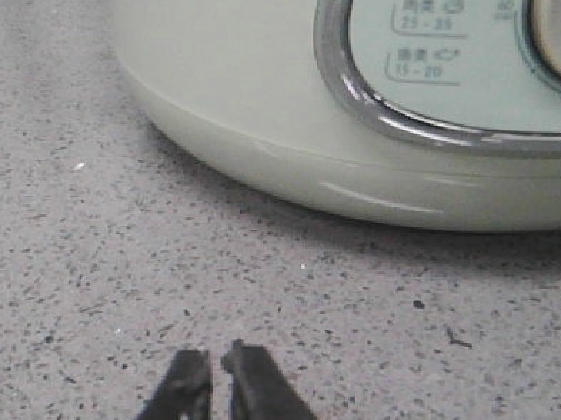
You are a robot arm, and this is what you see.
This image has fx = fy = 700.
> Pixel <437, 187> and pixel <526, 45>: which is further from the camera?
pixel <437, 187>
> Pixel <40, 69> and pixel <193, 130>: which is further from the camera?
pixel <40, 69>
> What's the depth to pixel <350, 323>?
20.2 centimetres
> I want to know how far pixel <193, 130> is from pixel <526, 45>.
10.2 centimetres
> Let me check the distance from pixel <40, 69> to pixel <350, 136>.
21.5 centimetres
